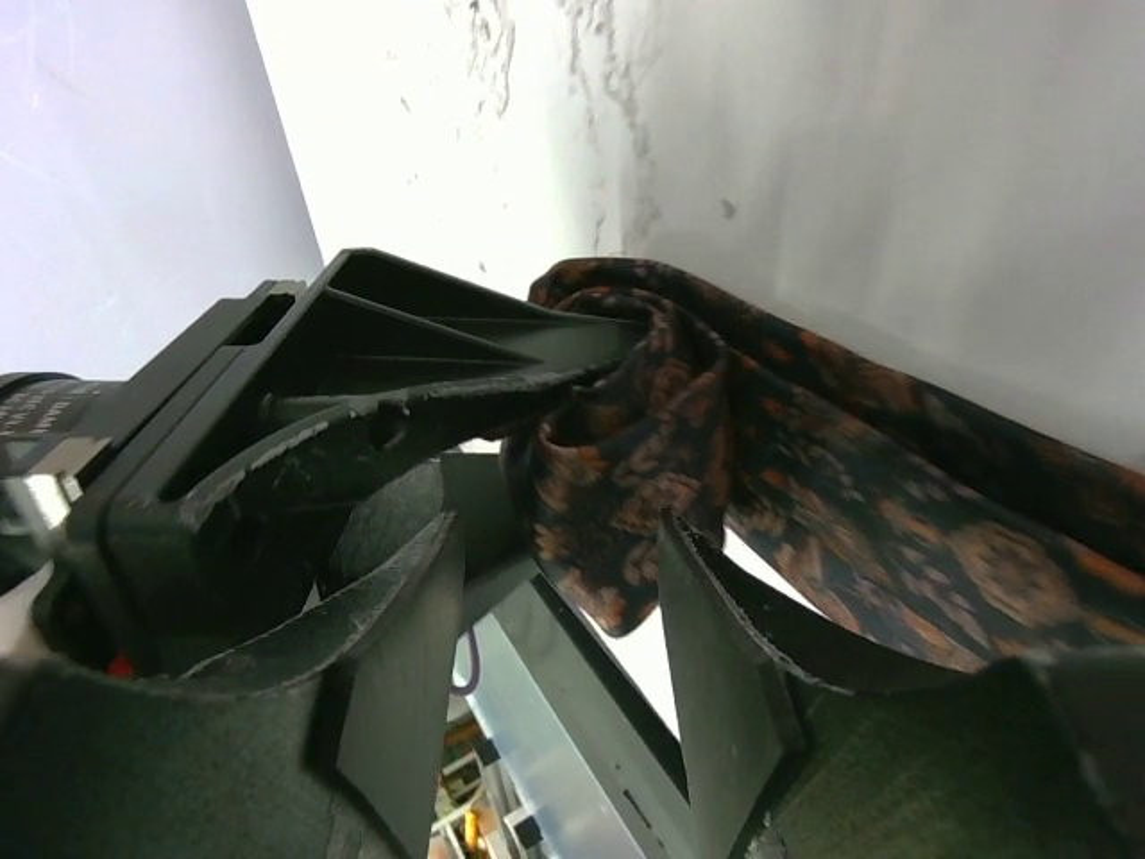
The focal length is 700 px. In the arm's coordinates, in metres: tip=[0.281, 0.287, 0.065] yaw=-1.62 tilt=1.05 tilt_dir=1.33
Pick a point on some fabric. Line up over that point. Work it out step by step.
Fabric: pixel (949, 532)
Where the gripper would land: (699, 466)
Offset right in the picture ~ 0.051 m
Offset up in the picture ~ 0.021 m (as if seen from straight overhead; perspective puts the point's pixel below the landing spot)
Picture right, in the arm's axes = (cos(yaw), sin(yaw)) = (cos(-1.62), sin(-1.62)) = (-0.049, -0.999)
Picture up, in the arm's axes = (-sin(yaw), cos(yaw)) = (0.999, -0.049)
Move = offset right * picture right + offset up * picture up = 0.051 * (-0.049, -0.999) + 0.021 * (0.999, -0.049) = (0.018, -0.052) m
Target = tip + move = (0.281, 0.287) + (0.018, -0.052) = (0.299, 0.235) m
Length of the move = sqrt(0.018**2 + (-0.052)**2) = 0.055 m
Already lined up (within 0.02 m)? 0.055 >= 0.02, so no
